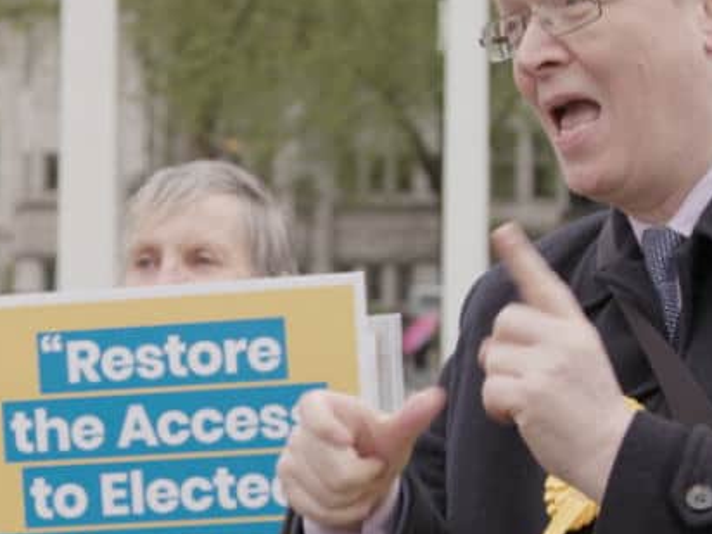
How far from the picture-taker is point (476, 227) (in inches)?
286

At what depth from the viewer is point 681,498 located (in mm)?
1595

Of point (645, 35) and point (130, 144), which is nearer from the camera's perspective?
point (645, 35)

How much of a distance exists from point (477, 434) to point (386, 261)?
51217mm

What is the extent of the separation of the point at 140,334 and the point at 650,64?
1.19 meters

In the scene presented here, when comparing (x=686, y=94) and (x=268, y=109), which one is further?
(x=268, y=109)

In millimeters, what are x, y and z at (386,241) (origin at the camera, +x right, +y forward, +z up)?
(839, 53203, 726)

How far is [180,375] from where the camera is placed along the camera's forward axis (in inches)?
111

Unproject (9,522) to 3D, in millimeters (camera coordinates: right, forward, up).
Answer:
(-522, 2831, -385)

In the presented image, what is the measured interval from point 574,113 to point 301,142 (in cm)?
3049

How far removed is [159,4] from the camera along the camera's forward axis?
23011mm

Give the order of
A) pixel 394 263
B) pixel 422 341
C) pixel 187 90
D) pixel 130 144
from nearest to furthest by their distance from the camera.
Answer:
pixel 187 90 < pixel 422 341 < pixel 130 144 < pixel 394 263

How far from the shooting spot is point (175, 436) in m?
2.84

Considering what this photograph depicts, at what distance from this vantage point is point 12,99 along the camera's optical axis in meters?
56.3

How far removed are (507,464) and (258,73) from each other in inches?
882

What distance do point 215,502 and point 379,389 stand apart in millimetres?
301

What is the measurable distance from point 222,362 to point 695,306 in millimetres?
1108

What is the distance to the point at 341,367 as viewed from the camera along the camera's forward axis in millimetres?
2813

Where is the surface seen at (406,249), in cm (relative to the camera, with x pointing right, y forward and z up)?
(141, 5302, 48)

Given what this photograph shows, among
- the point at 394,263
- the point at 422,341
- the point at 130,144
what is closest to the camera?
the point at 422,341

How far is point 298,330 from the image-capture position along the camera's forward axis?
2.81 m

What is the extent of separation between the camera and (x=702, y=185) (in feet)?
6.12

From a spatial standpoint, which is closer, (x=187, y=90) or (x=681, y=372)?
(x=681, y=372)
